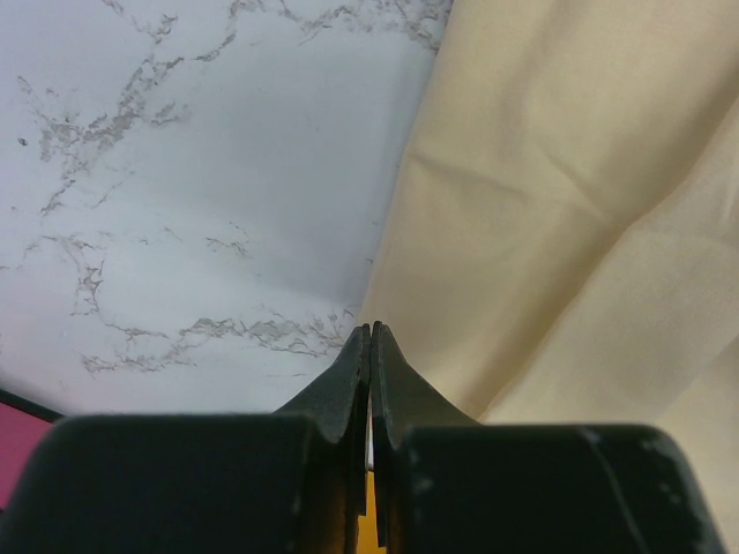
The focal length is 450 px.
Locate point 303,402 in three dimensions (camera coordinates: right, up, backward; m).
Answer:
(-0.014, -0.023, -0.085)

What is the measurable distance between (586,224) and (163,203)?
15.9 cm

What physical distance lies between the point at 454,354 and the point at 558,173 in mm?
77

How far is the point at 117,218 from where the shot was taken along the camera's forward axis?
0.195 metres

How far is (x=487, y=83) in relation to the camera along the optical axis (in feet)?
0.411

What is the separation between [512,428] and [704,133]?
0.124m

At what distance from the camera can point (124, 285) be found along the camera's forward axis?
21.5 centimetres

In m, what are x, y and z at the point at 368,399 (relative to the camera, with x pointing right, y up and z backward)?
(-0.001, -0.024, -0.089)

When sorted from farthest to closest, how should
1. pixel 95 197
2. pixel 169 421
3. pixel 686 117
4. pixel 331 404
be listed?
pixel 95 197 > pixel 686 117 > pixel 331 404 > pixel 169 421

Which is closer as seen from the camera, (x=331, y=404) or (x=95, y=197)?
(x=331, y=404)

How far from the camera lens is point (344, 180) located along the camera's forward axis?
0.519 ft

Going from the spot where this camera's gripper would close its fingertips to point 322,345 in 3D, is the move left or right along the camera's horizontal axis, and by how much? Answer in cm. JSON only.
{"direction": "left", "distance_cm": 2.2}

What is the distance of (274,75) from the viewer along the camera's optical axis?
146 millimetres

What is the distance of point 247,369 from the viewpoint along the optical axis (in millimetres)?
221

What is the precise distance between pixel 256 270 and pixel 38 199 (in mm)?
108

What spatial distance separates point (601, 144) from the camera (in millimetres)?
126

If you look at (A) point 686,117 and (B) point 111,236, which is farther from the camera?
(B) point 111,236

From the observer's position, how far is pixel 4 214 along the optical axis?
0.697ft

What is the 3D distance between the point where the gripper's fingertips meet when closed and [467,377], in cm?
5.1

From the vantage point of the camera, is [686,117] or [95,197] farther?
[95,197]

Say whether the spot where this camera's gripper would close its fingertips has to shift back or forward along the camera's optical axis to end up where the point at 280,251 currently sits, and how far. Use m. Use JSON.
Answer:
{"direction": "forward", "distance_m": 0.031}

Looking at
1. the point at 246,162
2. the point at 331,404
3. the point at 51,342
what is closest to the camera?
the point at 331,404

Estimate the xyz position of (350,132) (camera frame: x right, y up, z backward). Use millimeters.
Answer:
(-8, 48, -149)

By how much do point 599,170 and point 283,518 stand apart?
130 millimetres

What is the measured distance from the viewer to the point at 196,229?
186mm

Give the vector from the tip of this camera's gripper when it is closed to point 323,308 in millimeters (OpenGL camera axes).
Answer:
(-20, 6, -40)

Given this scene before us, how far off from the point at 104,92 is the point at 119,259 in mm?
74
